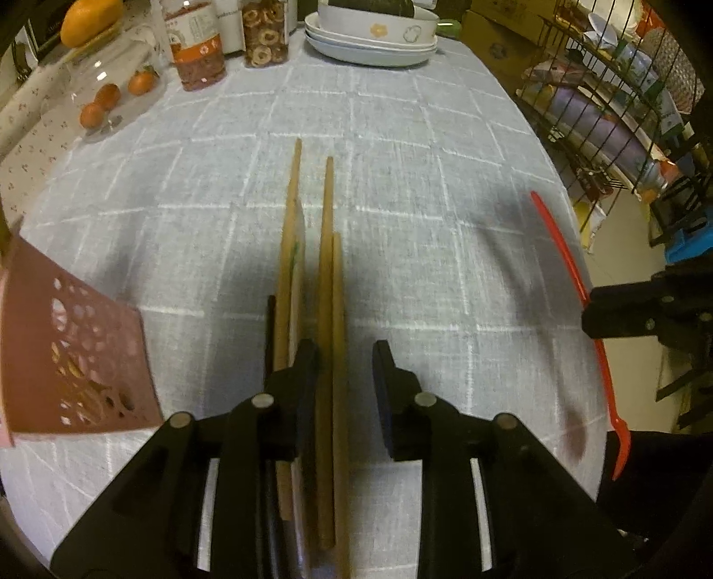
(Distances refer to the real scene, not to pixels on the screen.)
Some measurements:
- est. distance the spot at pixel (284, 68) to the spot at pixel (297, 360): 311 mm.
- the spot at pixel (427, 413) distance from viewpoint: 71 mm.
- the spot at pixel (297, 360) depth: 103 mm.
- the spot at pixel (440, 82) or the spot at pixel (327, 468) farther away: The spot at pixel (440, 82).
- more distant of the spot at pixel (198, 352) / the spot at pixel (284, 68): The spot at pixel (284, 68).
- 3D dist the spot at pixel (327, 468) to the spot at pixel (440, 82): 378 mm.
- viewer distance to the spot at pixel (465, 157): 197 mm.
